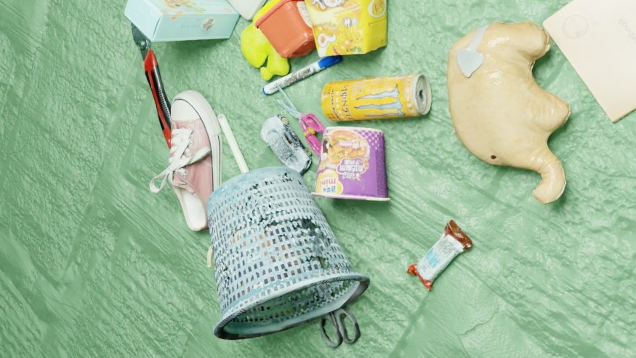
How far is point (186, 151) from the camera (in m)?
1.069
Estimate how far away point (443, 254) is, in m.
0.896
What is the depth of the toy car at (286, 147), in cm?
103.5
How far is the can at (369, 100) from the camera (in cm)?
92.5
